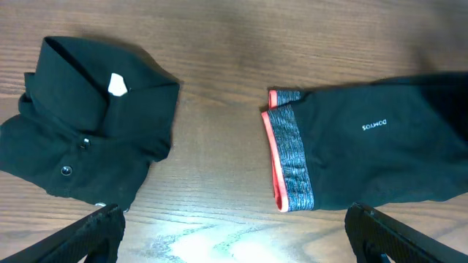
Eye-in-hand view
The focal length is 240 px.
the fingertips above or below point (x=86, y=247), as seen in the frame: above
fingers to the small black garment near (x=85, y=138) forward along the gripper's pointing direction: 19.3 centimeters
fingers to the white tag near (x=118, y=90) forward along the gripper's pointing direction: 25.7 centimeters
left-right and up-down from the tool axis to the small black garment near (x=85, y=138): left: 19.0 centimeters; down: 6.7 centimeters
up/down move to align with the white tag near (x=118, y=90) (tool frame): down: 2.3 centimeters
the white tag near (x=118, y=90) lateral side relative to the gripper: left
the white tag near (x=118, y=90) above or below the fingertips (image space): above
